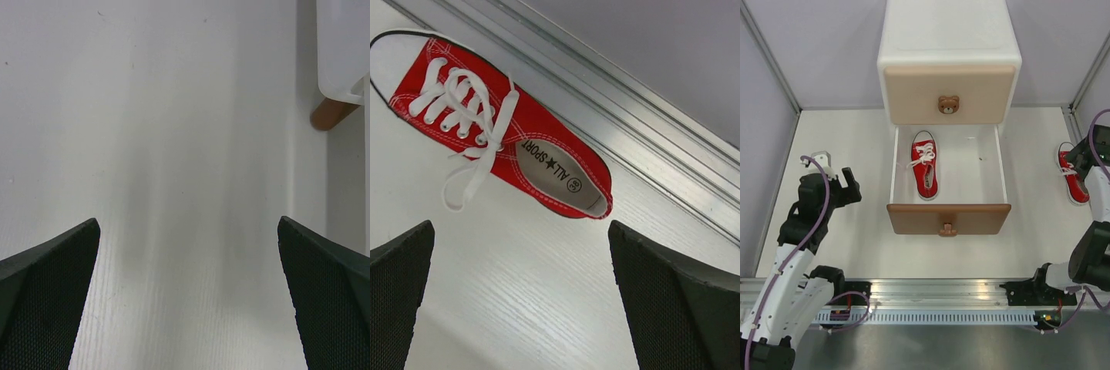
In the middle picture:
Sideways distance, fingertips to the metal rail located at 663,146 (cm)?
13.4 cm to the right.
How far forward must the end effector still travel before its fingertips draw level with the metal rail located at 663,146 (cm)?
12.7 cm.
